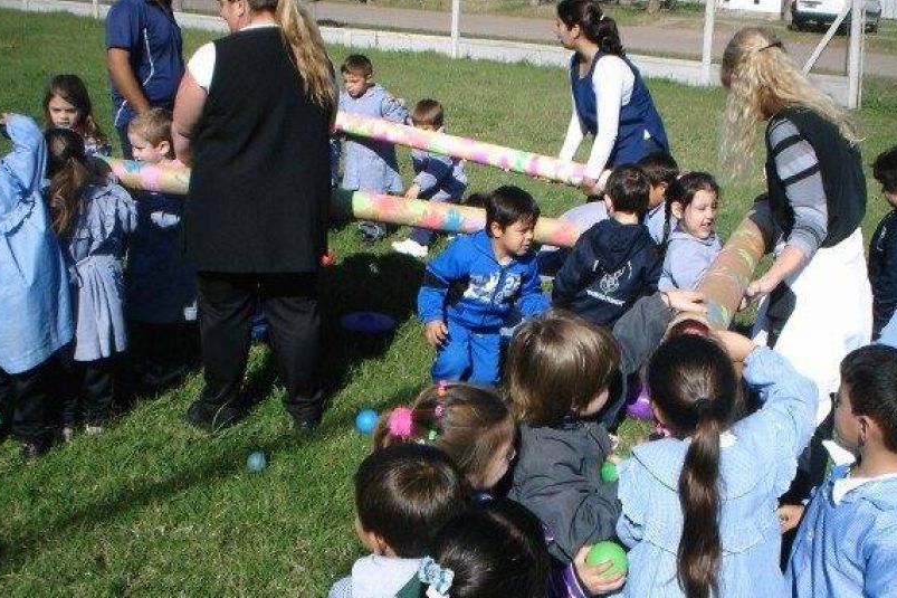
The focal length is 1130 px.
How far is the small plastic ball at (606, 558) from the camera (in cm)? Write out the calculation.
Edge pixels: (585, 558), (628, 558)
Real size ≈ 12.5 cm
Size in pixels = 628 − 585 = 43 px
Depth = focal length × real size ÷ size in pixels = 1130 × 12.5 ÷ 43 = 328.5 cm
